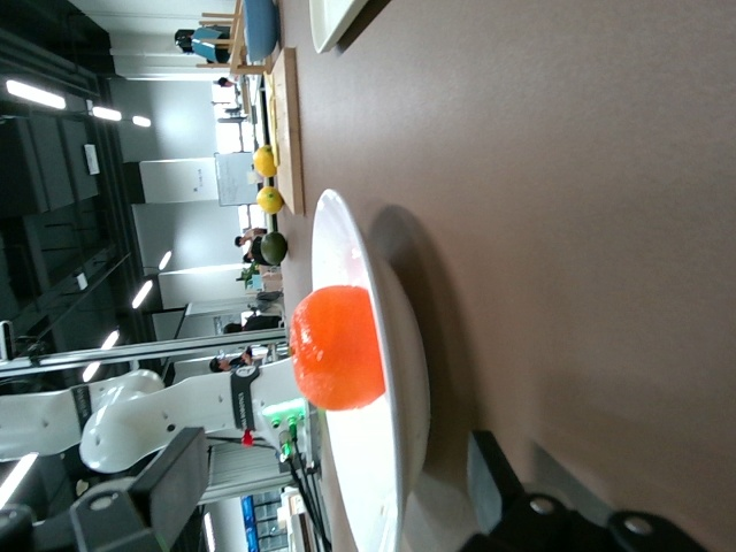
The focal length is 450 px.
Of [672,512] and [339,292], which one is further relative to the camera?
[339,292]

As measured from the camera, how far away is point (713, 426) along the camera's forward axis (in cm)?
8.1

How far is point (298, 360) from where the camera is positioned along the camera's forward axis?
263 millimetres

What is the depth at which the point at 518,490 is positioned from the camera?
4.46 inches

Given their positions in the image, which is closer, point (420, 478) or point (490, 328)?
point (490, 328)

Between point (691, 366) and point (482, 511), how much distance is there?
73mm

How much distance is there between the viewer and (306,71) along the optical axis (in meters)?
0.52

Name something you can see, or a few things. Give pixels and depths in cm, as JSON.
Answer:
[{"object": "orange", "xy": [336, 349], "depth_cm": 24.2}]

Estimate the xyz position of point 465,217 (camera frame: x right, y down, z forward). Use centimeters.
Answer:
(3.6, -2.3, 16.8)

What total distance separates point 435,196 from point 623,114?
10.3cm

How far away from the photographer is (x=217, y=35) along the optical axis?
3.479ft

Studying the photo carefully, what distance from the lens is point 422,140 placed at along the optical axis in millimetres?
201

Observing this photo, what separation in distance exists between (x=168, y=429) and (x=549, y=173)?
0.85 meters

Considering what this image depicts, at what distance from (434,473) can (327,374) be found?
0.08 m

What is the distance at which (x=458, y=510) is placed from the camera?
0.657 ft

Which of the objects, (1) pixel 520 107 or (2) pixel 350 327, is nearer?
(1) pixel 520 107

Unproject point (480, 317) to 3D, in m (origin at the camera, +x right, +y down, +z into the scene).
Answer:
(0.040, 0.015, 0.165)

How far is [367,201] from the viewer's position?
1.009ft
